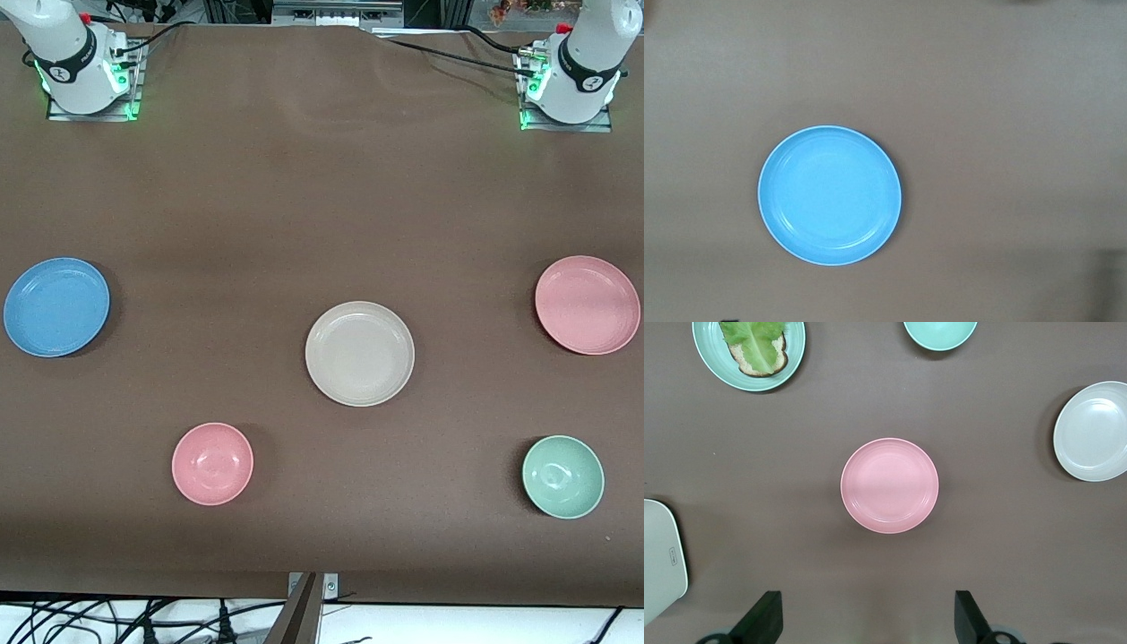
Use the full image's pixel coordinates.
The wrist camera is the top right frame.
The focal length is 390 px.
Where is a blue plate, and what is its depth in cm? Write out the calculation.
Location: (830, 196)
Endpoints: (758, 195), (901, 195)
Size in pixels = 901 - 758 = 143 px
Actual size: about 20.2 cm
Depth = focal length * actual size / size in pixels = 390 * 20.2 / 143 = 55.1 cm
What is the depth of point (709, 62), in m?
0.53
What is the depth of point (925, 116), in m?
0.53
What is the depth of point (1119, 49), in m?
0.50
